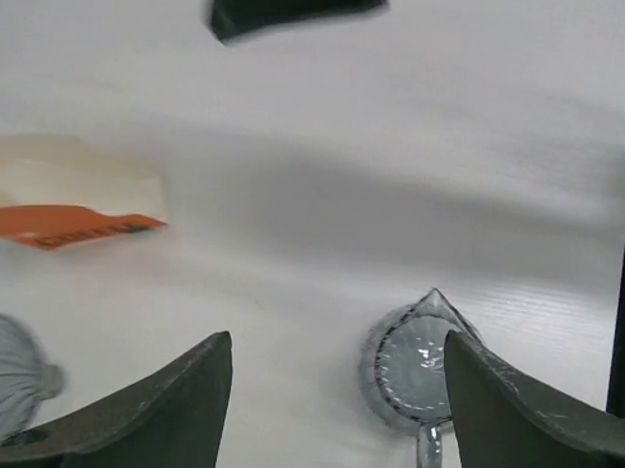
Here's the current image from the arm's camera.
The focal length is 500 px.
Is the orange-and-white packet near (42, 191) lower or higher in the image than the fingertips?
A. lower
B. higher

B.

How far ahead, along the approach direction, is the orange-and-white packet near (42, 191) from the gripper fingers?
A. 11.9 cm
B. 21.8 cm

B.

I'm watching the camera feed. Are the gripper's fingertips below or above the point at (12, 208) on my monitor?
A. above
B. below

B.

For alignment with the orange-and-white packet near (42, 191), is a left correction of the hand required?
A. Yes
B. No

A.

